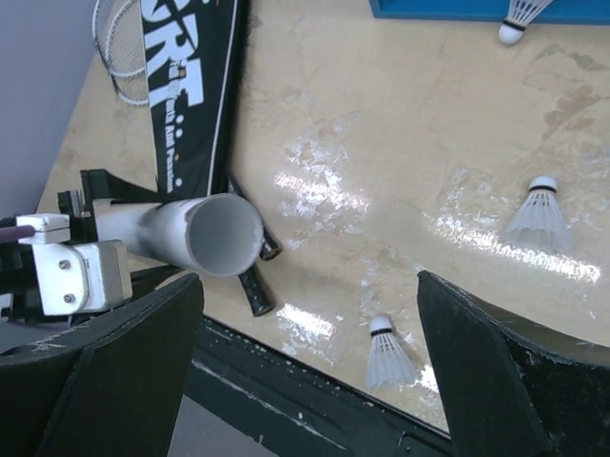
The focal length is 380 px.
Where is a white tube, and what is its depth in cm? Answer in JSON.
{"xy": [211, 235], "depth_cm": 31.5}
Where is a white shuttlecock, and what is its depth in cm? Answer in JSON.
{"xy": [391, 367], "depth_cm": 39.6}
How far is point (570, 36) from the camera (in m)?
0.423
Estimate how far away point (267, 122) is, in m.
0.558
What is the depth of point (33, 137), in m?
0.701
